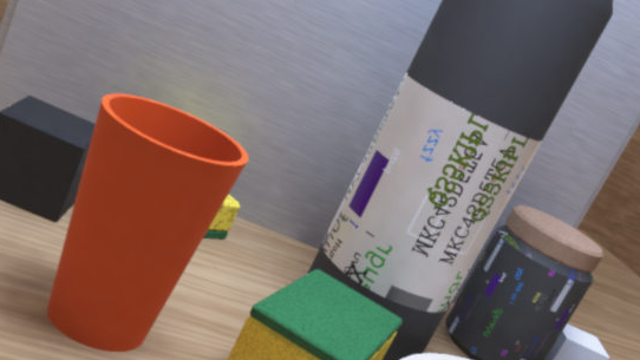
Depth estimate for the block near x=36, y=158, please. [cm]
45.3

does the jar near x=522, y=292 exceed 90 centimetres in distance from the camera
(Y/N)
N.

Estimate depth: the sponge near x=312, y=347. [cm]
37.5

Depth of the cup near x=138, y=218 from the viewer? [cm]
34.0

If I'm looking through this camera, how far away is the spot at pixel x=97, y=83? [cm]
56.9

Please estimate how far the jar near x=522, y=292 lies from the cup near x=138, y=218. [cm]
28.5

